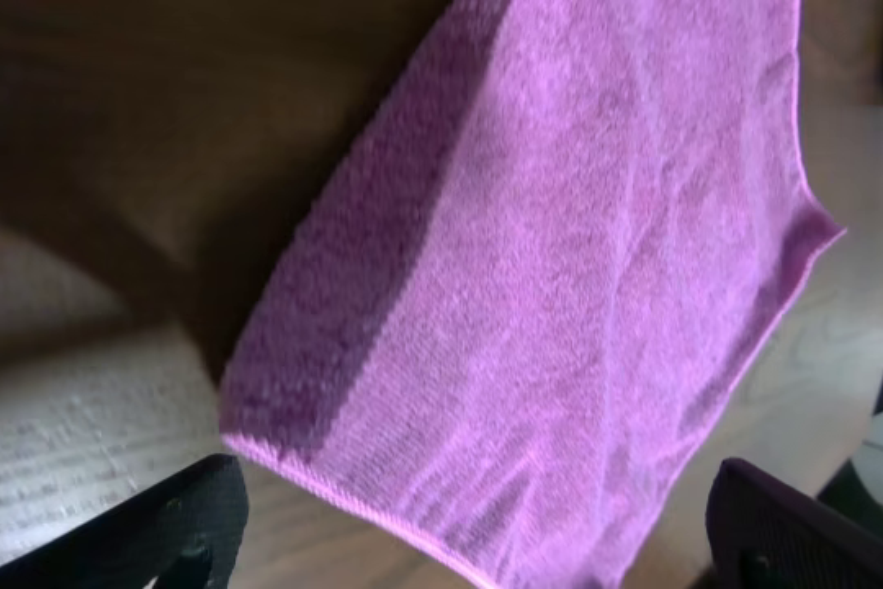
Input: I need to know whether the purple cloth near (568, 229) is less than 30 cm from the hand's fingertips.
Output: Yep.
